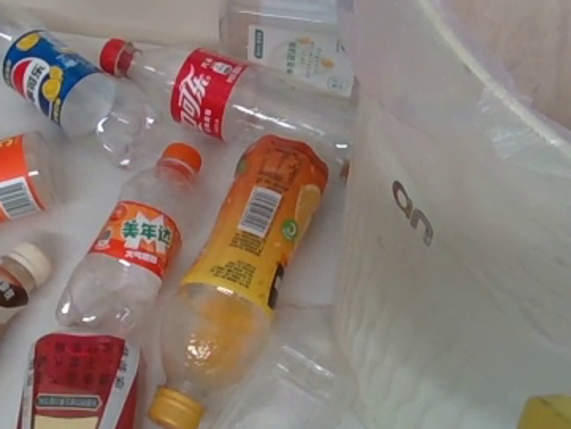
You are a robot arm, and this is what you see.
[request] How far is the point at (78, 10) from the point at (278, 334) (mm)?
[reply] Roughly 362 mm in a straight line.
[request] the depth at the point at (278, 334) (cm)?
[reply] The point at (278, 334) sits about 38.0 cm away.
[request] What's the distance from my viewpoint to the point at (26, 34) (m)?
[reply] The point at (26, 34) sits about 0.481 m away.
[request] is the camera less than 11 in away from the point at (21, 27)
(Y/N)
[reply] N
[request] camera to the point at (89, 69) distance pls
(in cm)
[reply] The camera is 46.8 cm from the point at (89, 69).
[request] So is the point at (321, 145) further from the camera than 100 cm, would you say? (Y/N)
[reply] N
